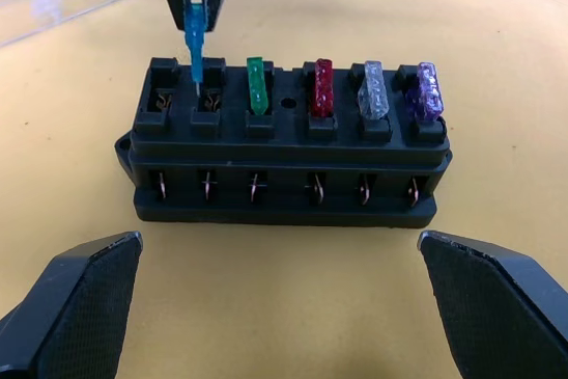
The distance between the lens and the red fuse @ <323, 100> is 0.116 m.
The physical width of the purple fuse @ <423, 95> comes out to 0.010 m.
